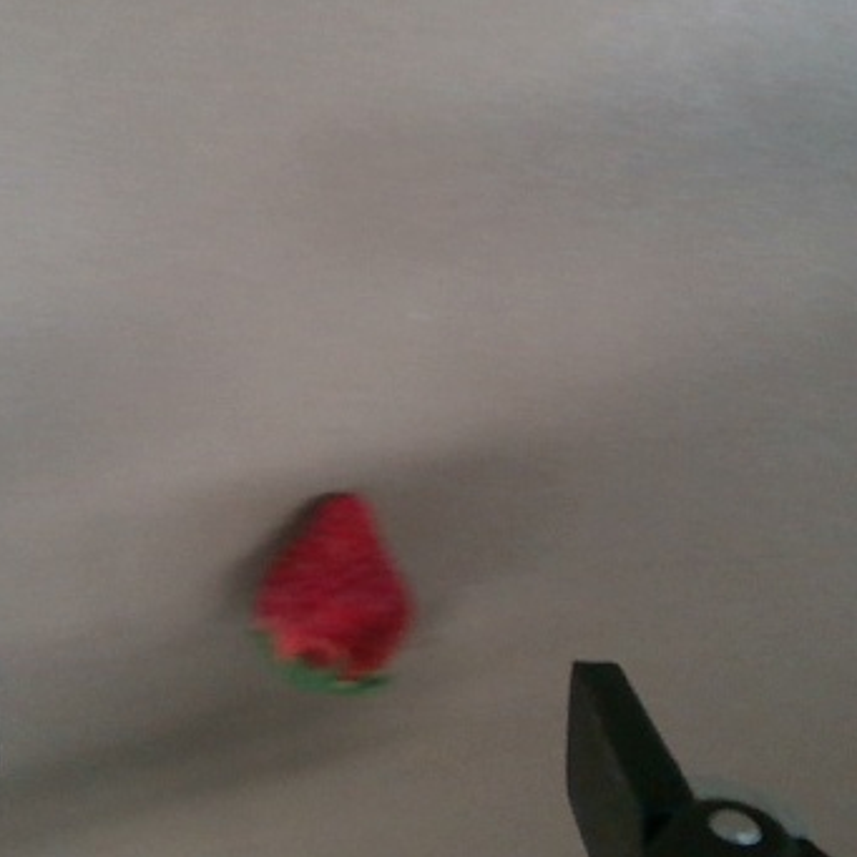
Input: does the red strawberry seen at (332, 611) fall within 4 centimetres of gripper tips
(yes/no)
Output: Yes
